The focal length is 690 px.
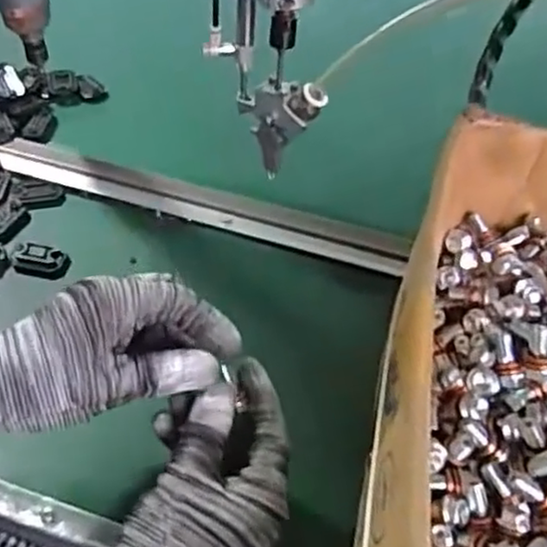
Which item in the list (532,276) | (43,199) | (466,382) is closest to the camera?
(466,382)

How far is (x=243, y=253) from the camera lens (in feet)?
1.810

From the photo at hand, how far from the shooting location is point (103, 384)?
33.6 centimetres

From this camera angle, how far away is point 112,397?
0.339m

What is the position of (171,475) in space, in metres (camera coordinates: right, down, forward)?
(-0.051, 0.098, 0.341)

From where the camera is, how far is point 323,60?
0.937m

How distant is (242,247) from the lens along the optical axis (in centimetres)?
55.5

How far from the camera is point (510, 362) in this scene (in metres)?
0.386

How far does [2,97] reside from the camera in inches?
24.85

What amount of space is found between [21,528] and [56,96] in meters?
0.413

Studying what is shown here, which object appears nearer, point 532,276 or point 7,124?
point 532,276

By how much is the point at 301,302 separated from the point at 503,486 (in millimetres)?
208

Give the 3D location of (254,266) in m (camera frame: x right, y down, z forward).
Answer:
(-0.016, -0.007, 0.545)

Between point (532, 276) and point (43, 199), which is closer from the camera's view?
point (532, 276)

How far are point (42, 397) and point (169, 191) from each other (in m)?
0.285

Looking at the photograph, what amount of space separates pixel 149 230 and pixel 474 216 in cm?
25.5

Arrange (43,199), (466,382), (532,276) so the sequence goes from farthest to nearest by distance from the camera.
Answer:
1. (43,199)
2. (532,276)
3. (466,382)

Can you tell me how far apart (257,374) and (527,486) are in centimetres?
14.4

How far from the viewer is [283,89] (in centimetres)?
47.5

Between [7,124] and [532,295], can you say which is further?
[7,124]

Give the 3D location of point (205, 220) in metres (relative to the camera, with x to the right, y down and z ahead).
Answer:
(-0.058, -0.045, 0.566)

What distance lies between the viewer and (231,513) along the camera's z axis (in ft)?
1.108

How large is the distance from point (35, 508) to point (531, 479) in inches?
10.65
